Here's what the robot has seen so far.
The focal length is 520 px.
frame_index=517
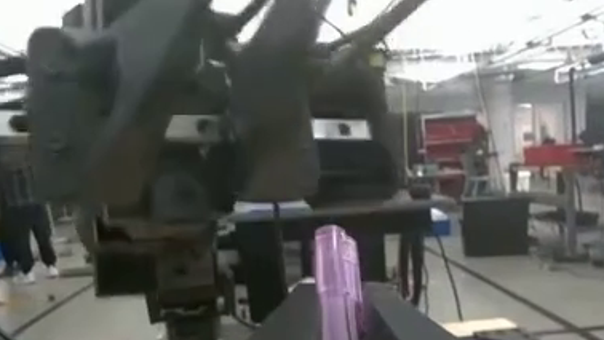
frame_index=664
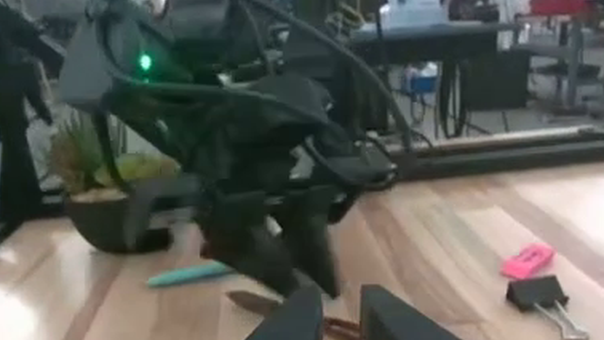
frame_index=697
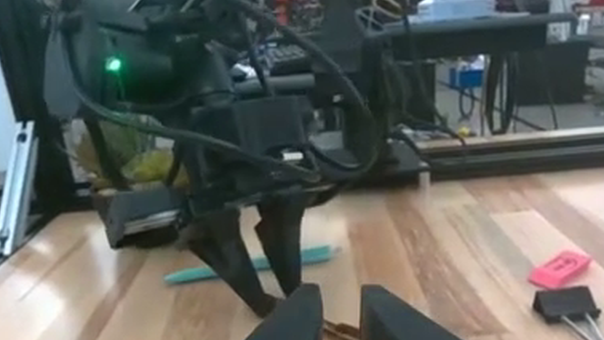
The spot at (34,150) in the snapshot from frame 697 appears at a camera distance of 55.1cm.
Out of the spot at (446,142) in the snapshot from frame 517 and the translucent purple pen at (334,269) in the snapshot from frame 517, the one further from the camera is the spot at (446,142) in the snapshot from frame 517.
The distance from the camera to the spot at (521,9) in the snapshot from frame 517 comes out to 467.2cm.
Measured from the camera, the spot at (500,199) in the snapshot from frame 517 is 456.6cm away.
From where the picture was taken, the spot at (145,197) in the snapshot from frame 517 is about 19.2cm away.
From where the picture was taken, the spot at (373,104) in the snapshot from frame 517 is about 23.4cm away.
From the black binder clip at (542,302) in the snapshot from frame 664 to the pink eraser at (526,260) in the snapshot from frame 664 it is 6.3cm.
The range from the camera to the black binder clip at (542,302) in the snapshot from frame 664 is 32.9cm.
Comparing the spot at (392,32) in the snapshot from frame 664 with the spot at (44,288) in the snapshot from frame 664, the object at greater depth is the spot at (392,32) in the snapshot from frame 664.
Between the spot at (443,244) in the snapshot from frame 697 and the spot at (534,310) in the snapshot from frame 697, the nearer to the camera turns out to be the spot at (534,310) in the snapshot from frame 697.
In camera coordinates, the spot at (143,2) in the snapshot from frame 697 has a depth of 34.8cm.
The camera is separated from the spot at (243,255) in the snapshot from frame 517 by 84.4cm.
